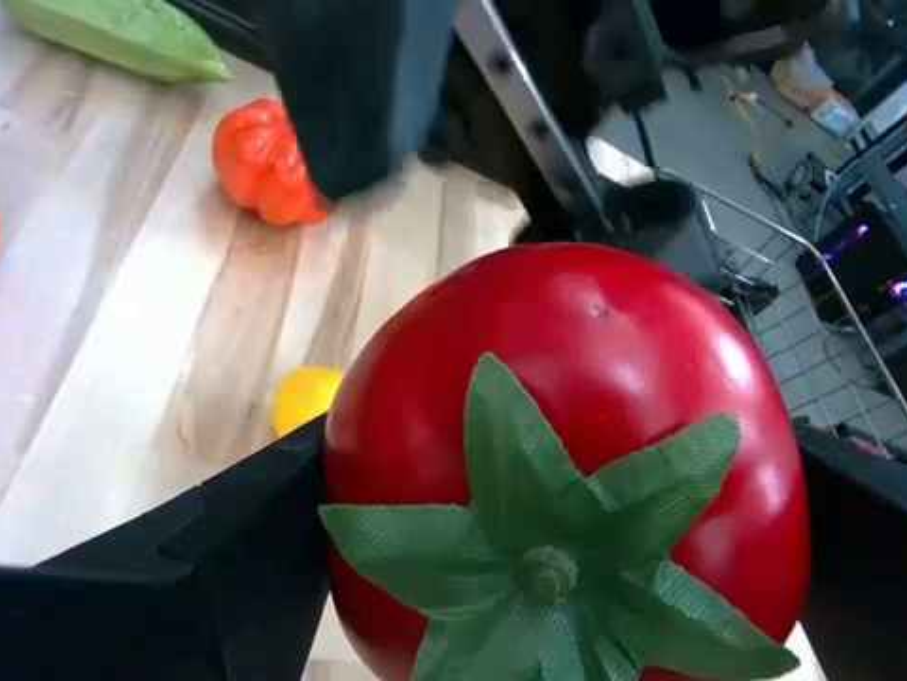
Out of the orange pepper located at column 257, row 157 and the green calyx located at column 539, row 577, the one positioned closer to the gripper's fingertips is the green calyx.
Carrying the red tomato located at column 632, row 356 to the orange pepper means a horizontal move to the left in the frame.
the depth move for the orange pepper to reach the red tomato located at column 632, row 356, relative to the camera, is closer
